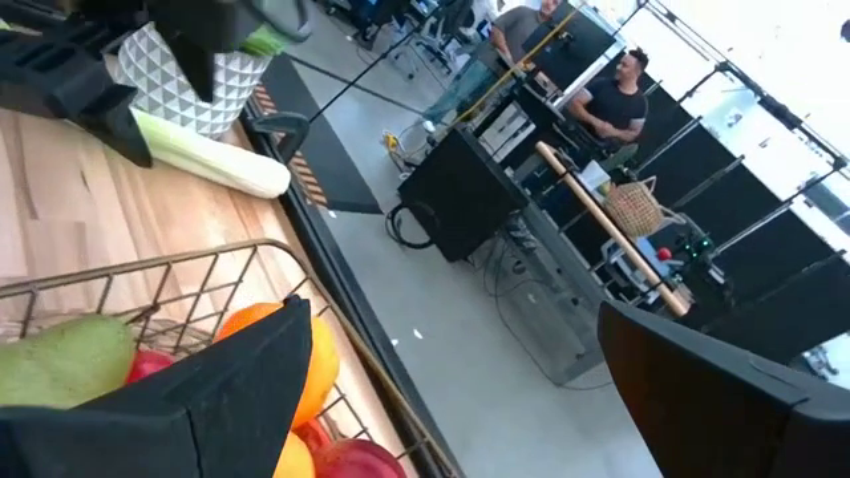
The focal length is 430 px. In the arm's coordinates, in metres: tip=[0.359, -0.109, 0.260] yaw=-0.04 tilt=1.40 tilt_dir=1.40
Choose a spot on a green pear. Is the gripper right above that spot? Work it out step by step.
Green pear: pixel (65, 355)
Spot straight below the gripper: below the picture
Offset right in the picture ≈ -0.082 m
Offset up in the picture ≈ 0.025 m
Picture right, in the arm's axes = (cos(yaw), sin(yaw)) = (cos(-0.04), sin(-0.04)) = (0.999, -0.040)
Picture up, in the arm's axes = (-sin(yaw), cos(yaw)) = (0.040, 0.999)
Move = offset right × picture right + offset up × picture up = -0.082 × (0.999, -0.040) + 0.025 × (0.040, 0.999) = (-0.081, 0.028) m
Goal = tip + move = (0.359, -0.109) + (-0.081, 0.028) = (0.278, -0.081) m
Distance to move = √((-0.081)² + 0.028²) = 0.086 m
Lined up (within 0.02 m)? 0.086 ≥ 0.02, so no
